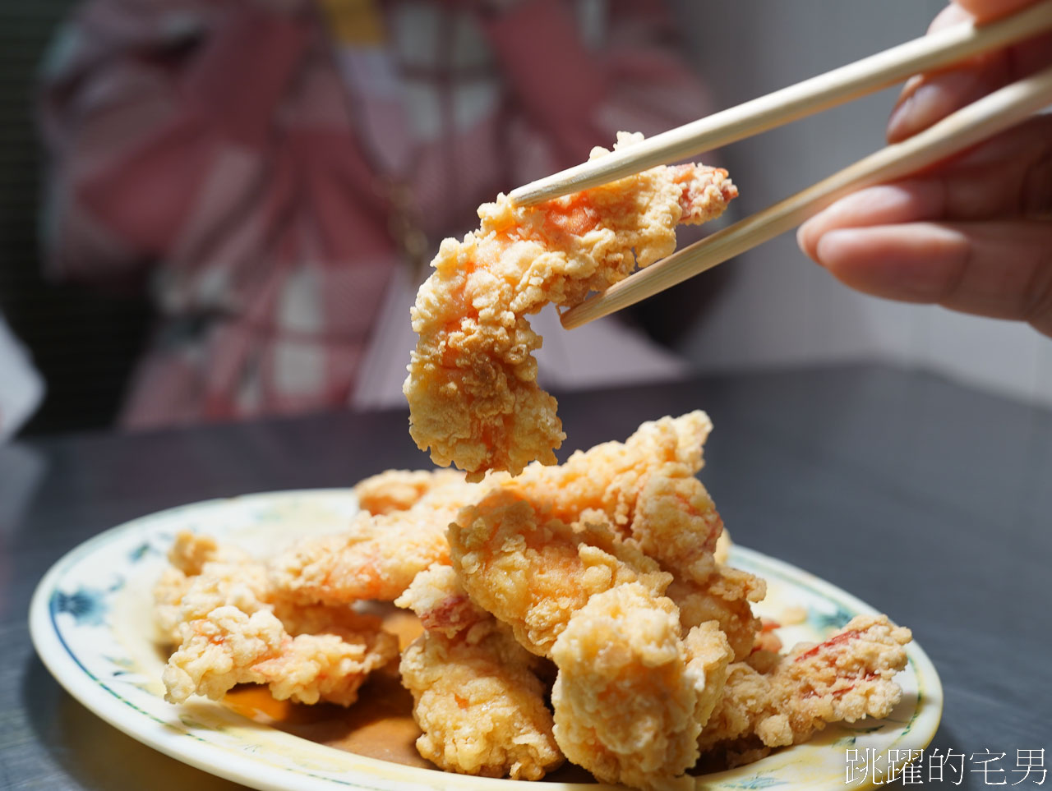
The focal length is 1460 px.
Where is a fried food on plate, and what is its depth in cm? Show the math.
Pixel: (517, 284)
Opposite edges: (416, 439), (656, 167)
Apparent size = √((656 − 416)² + (439 − 167)²) = 363 px
True size ≈ 7.0 cm
Depth = focal length × true size / apparent size = 1460 × 7.0 / 363 = 28.2 cm
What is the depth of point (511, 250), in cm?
28.2
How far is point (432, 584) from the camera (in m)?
0.29
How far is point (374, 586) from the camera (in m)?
0.31
